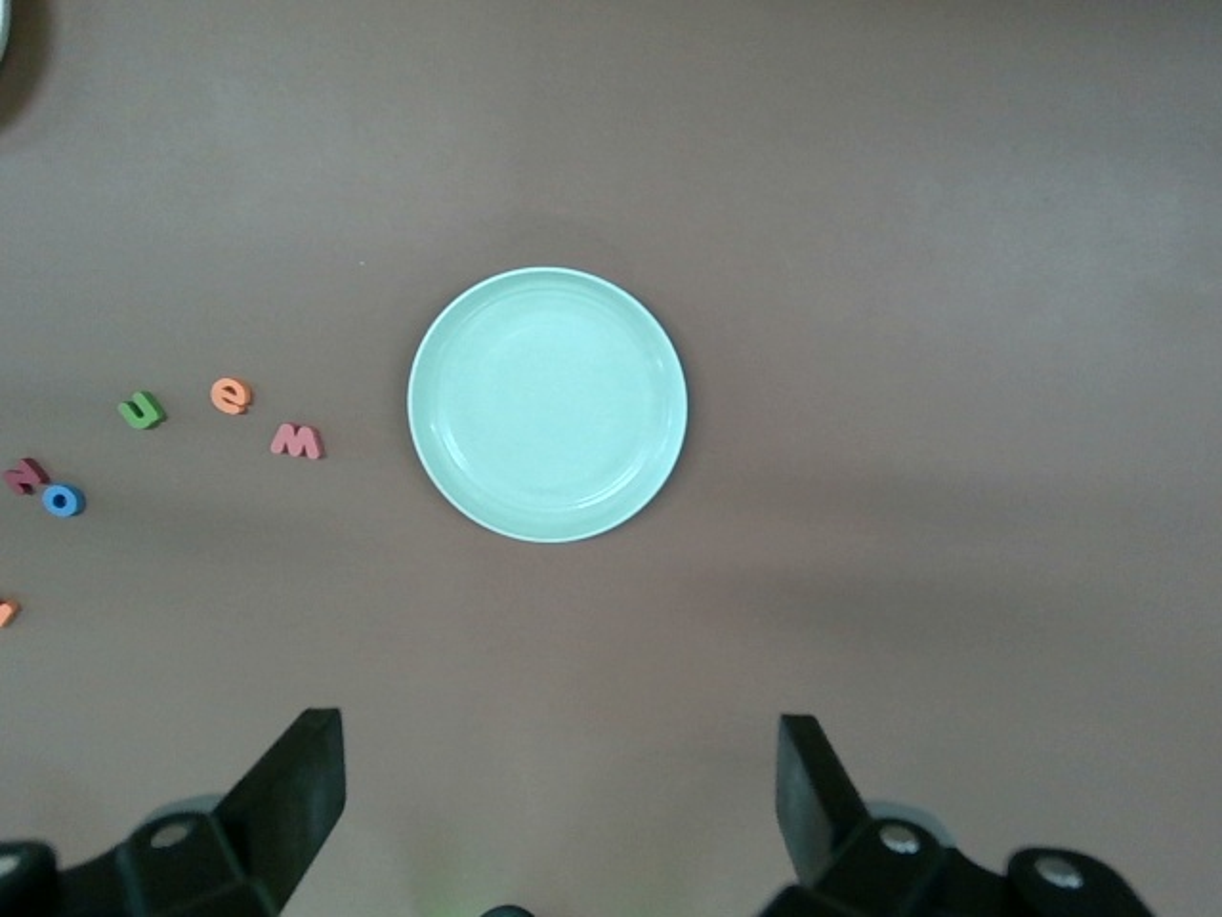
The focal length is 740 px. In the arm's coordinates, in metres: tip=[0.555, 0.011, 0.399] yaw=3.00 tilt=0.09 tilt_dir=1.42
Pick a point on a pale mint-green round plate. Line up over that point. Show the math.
Pale mint-green round plate: pixel (545, 386)
Going straight down, the gripper lands at: (596, 434)
Gap right in the picture ≈ -0.036 m
Gap up in the picture ≈ 0.036 m
Picture right, in the arm's axes = (cos(yaw), sin(yaw)) = (cos(3.00), sin(3.00)) = (-0.990, 0.141)
Picture up, in the arm's axes = (-sin(yaw), cos(yaw)) = (-0.141, -0.990)
Move = gap right × picture right + gap up × picture up = -0.036 × (-0.990, 0.141) + 0.036 × (-0.141, -0.990) = (0.031, -0.041) m
Target = tip + move = (0.555, 0.011) + (0.031, -0.041) = (0.586, -0.030) m
Length of the move = √(0.031² + (-0.041)²) = 0.051 m
Lined up to begin with (within 0.02 m)? 0.051 ≥ 0.02, so no
